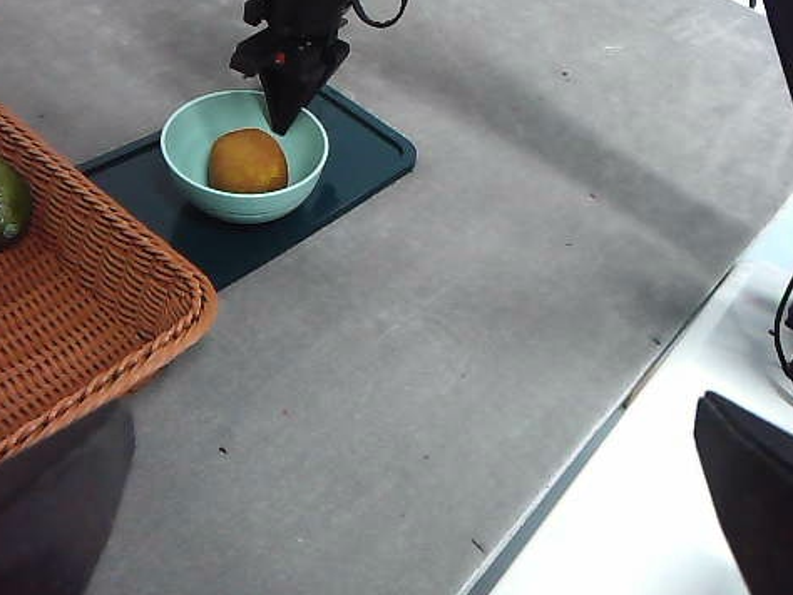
the fruit at column 246, row 162 / the bowl at column 189, row 159 distance (centimeters): 6
the fruit width (centimeters): 6
the bowl_width (centimeters): 12
sensor-to-fruit distance (centimeters): 56
